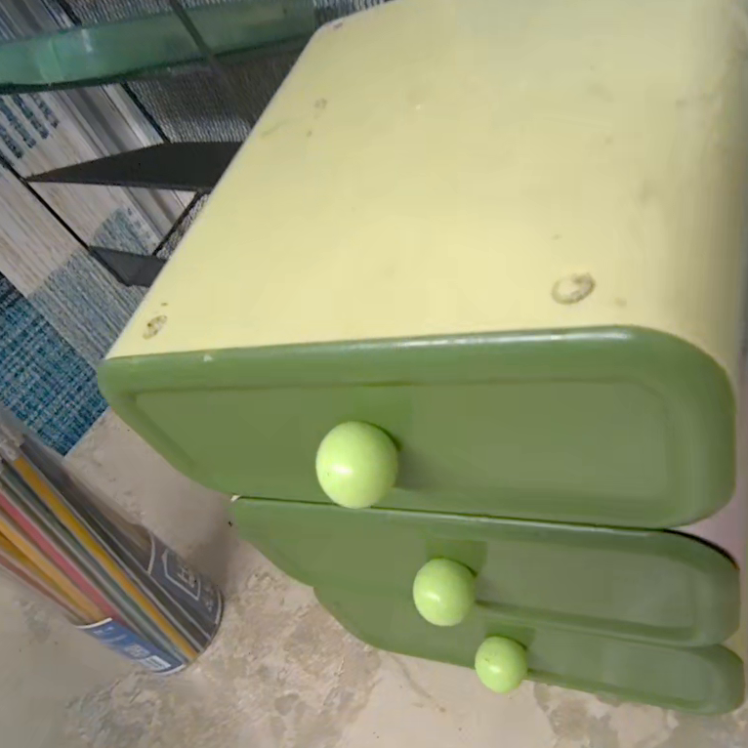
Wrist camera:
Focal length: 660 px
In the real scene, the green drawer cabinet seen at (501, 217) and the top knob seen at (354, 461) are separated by 2.8 inches, point to point.
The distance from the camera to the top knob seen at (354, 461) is 7.1 inches.
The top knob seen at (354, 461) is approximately 0.9 inches in width.
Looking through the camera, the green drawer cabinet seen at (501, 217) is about 6.8 inches away.
